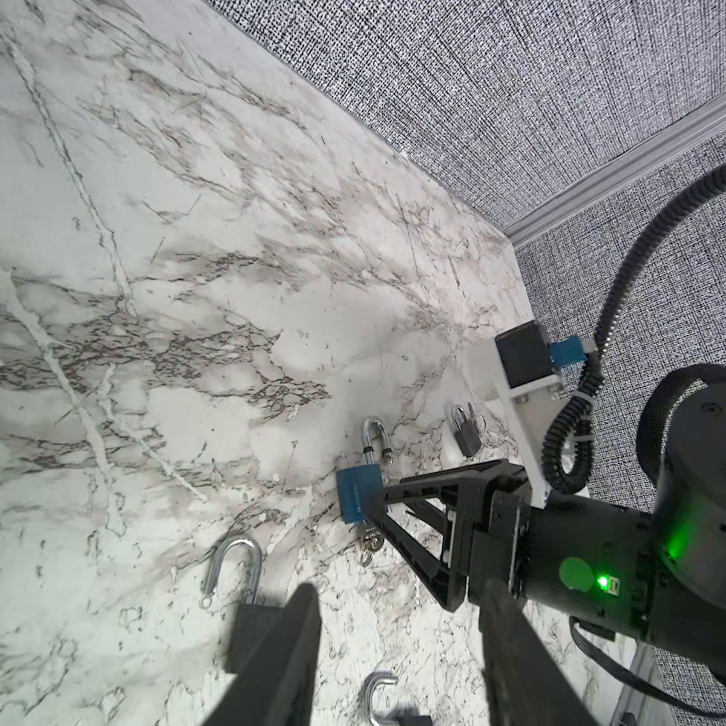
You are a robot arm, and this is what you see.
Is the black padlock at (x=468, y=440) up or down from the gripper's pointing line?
down

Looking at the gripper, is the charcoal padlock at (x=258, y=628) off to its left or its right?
left

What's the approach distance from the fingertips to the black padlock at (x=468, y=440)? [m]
0.289 m

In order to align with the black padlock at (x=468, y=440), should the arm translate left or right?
right

